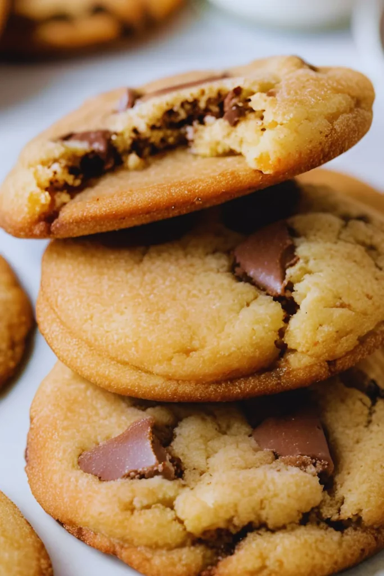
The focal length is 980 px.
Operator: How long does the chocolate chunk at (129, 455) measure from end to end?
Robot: 1.8 centimetres
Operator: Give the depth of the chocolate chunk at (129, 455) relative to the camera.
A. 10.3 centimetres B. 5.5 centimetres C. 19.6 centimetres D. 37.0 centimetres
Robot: C. 19.6 centimetres
